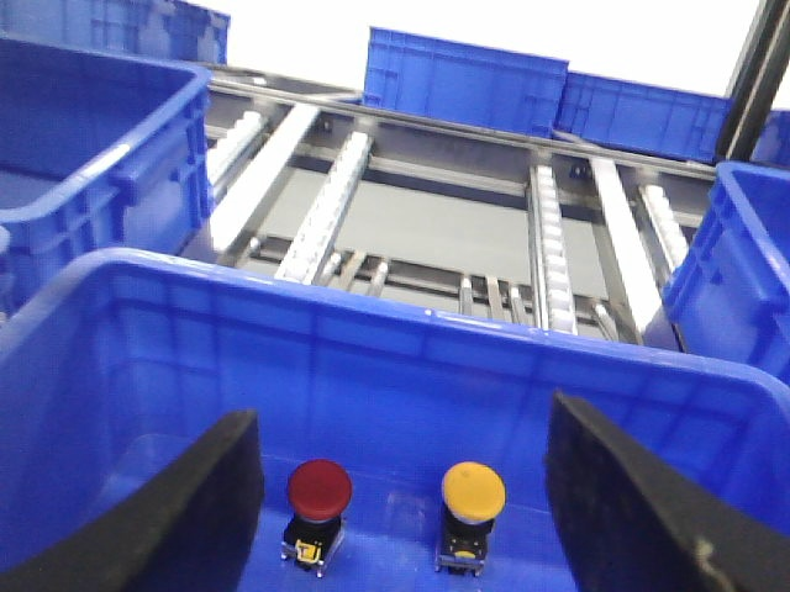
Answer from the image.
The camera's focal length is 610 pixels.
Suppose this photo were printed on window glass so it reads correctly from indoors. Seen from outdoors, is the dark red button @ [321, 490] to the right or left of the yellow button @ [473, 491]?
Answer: Right.
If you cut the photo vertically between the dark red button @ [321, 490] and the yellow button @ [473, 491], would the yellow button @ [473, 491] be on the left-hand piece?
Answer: No.
